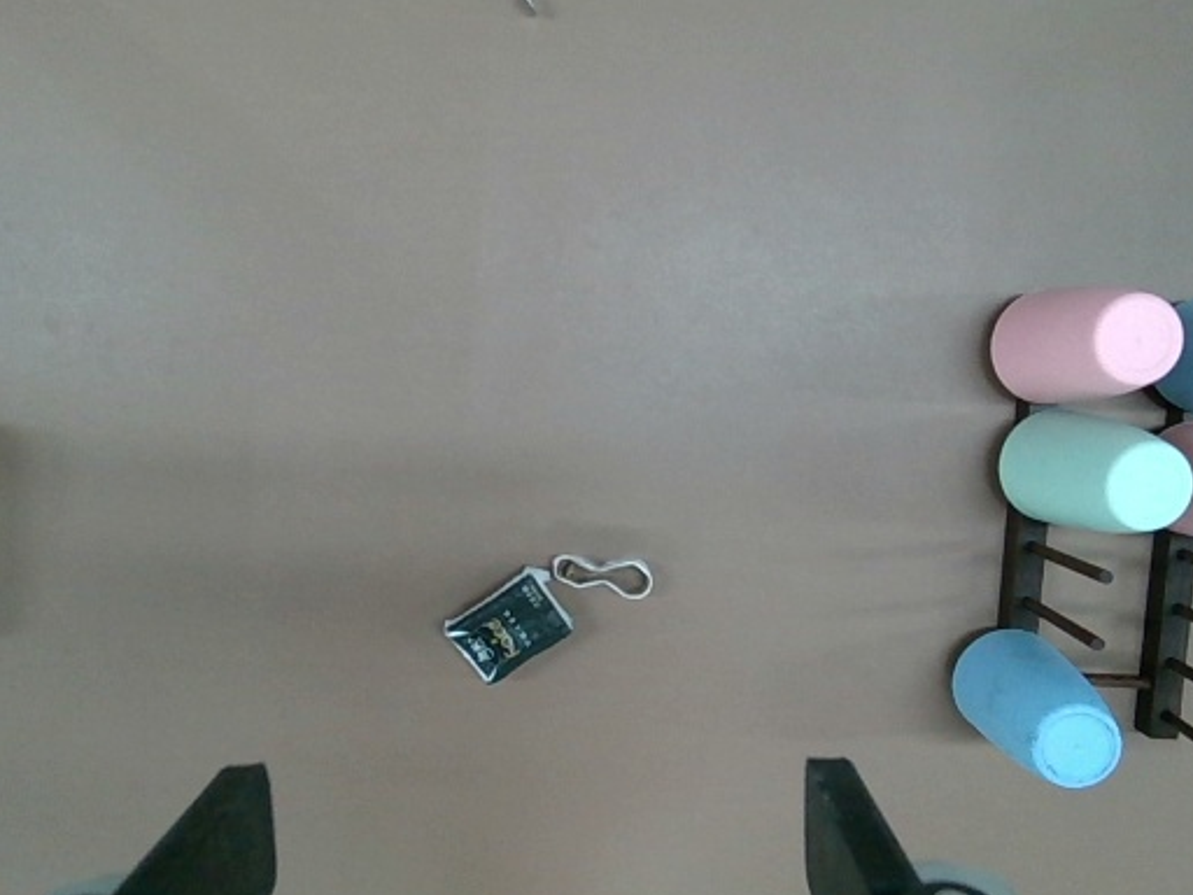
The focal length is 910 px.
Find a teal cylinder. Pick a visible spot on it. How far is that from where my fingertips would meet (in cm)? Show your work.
Where the fingertips would meet: at (540, 774), depth: about 16.4 cm
Teal cylinder: at (1084, 471), depth: about 54.2 cm
Forward = object depth - fingertip depth = 54.2 - 16.4 = 37.8 cm
Right of the fingertips: about 30.4 cm
Down from the fingertips: about -4.4 cm
Total distance = sqrt(forward^2 + right^2 + down^2) = sqrt(37.8^2 + 30.4^2 + (-4.4)^2) = 48.7 cm
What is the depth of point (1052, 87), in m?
0.608
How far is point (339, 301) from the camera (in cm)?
63.1
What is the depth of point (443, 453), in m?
0.642
